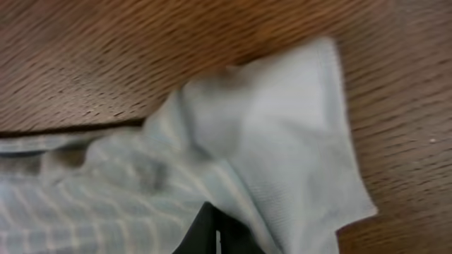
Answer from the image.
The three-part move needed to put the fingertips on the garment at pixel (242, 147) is 1 cm right, 3 cm up and 0 cm forward.
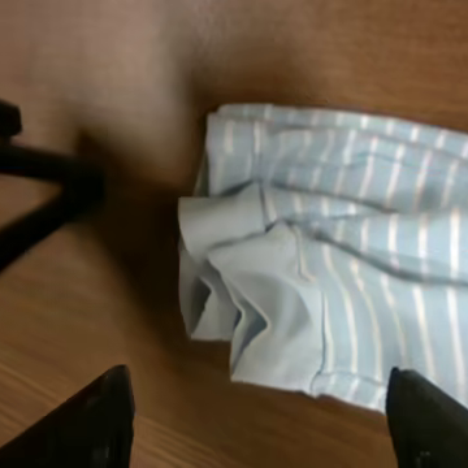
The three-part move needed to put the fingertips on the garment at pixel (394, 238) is 4 cm right, 1 cm up and 6 cm forward.
